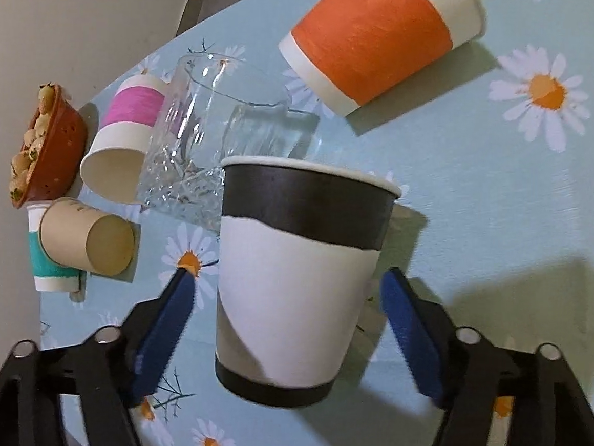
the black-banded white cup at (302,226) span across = 5.5 cm
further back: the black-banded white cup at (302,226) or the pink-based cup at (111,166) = the pink-based cup
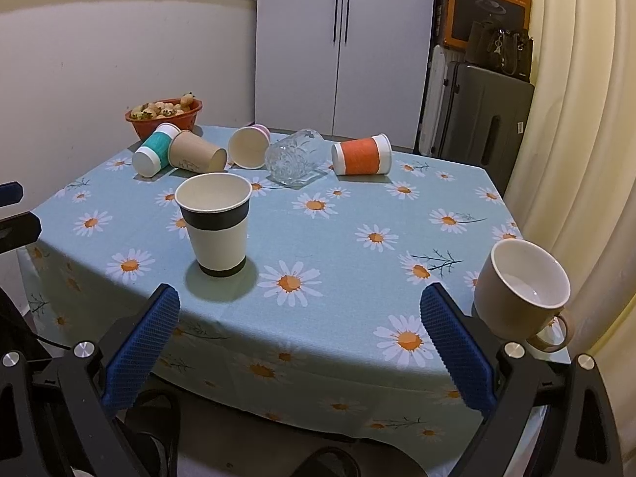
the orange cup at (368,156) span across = 6.0 cm
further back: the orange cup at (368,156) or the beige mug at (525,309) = the orange cup
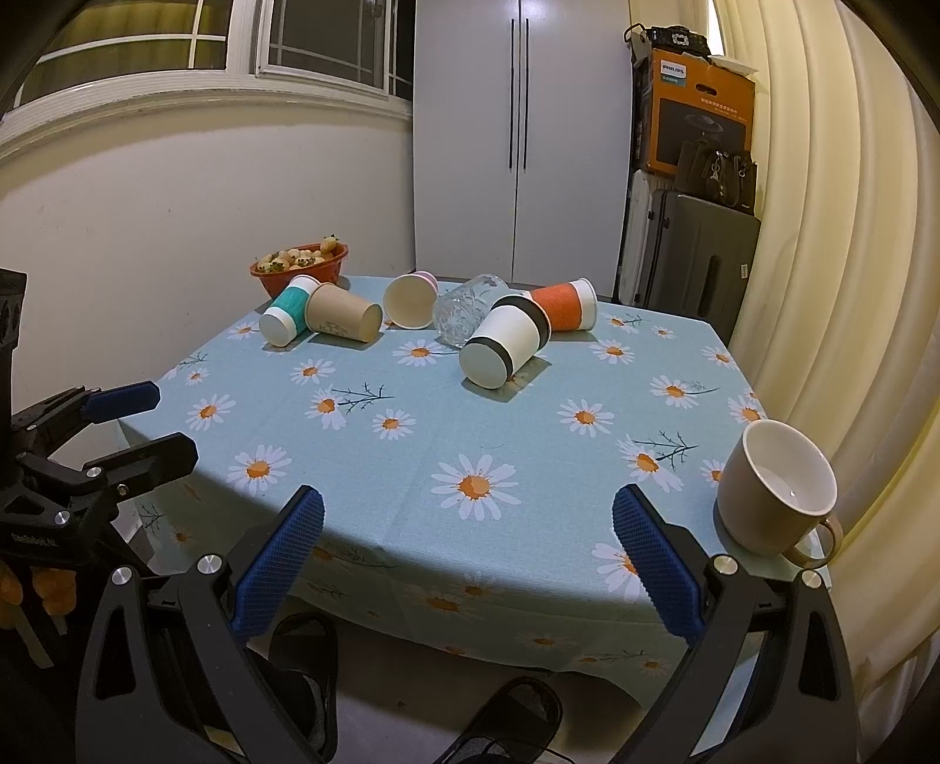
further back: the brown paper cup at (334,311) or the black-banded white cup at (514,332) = the brown paper cup
